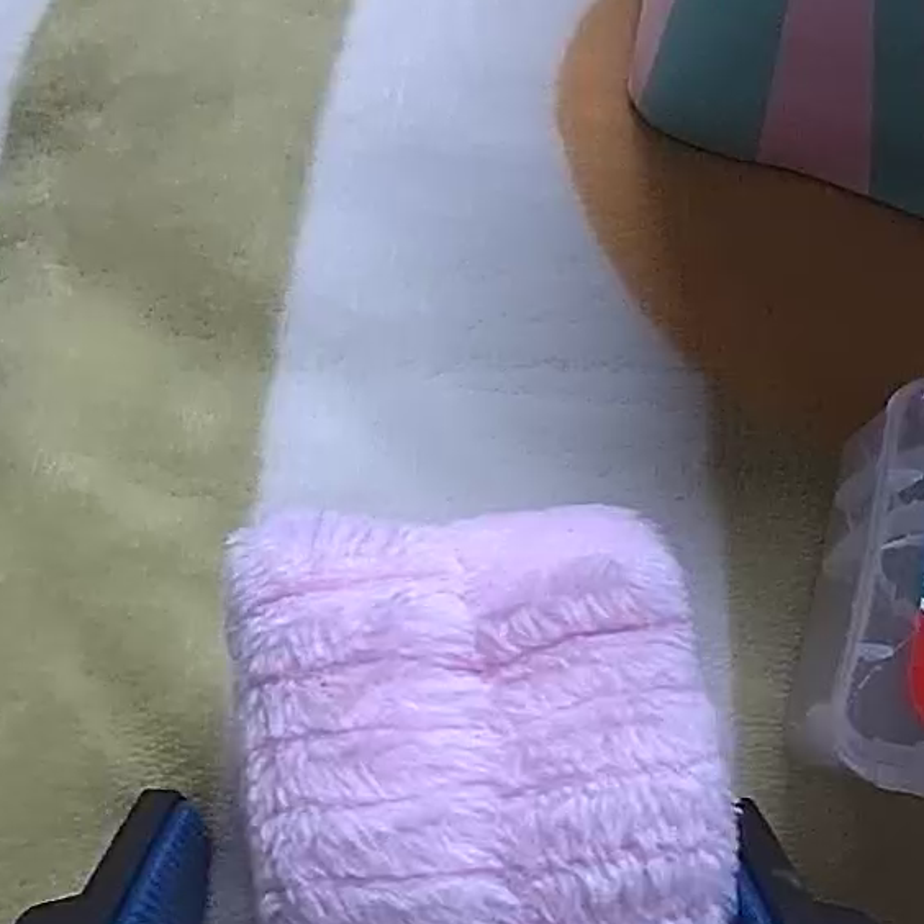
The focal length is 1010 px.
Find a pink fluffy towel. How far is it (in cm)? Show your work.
Pixel: (480, 736)
Edges: (254, 869), (734, 821)
Size in the image = √((734 − 254)² + (869 − 821)²) = 482 px
Actual size ≈ 4.9 cm
Depth = focal length × actual size / size in the image = 1010 × 4.9 / 482 = 10.3 cm
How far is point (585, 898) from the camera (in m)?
0.10
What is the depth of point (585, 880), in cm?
9.6
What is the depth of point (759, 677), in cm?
14.0
